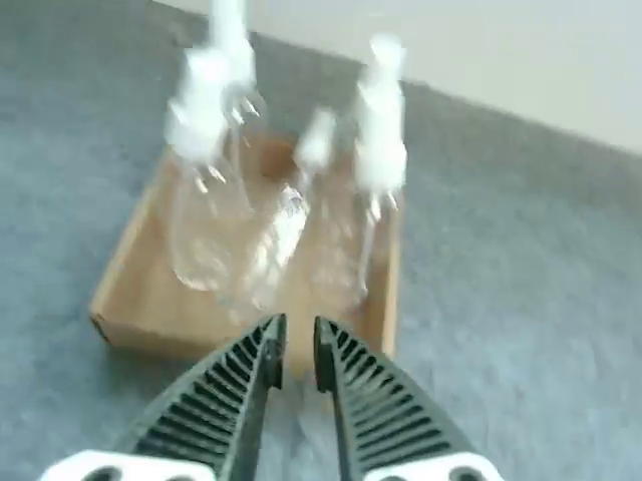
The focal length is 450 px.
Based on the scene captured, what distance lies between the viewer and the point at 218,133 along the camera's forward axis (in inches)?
7.90

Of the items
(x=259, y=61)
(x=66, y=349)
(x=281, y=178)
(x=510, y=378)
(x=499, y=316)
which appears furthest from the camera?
(x=259, y=61)

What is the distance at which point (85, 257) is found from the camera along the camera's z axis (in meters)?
0.278

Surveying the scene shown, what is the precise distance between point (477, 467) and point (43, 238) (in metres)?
0.292

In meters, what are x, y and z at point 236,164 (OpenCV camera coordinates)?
(-0.072, -0.056, 0.334)

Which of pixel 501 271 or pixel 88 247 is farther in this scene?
pixel 501 271

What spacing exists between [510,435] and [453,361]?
4.9 cm

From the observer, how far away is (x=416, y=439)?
8.3 cm

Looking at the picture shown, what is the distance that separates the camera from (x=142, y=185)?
317 millimetres

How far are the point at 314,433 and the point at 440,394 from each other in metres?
0.077

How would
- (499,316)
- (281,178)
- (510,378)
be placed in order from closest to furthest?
(510,378) < (499,316) < (281,178)

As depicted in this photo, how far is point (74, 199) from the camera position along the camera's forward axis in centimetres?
30.1

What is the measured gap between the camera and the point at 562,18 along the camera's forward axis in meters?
0.374

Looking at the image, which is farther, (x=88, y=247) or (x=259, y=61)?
(x=259, y=61)

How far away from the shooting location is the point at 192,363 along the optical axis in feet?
0.827

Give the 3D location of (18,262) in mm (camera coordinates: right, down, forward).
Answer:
(-187, 13, 269)

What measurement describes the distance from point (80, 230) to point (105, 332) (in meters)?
0.090

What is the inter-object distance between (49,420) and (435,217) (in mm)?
271

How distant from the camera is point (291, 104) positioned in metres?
0.392

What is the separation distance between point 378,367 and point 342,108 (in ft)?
1.080

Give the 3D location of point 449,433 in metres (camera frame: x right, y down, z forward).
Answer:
(0.022, 0.036, 0.085)

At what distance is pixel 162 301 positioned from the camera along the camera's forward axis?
0.881 ft

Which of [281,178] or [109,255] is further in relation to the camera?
[281,178]
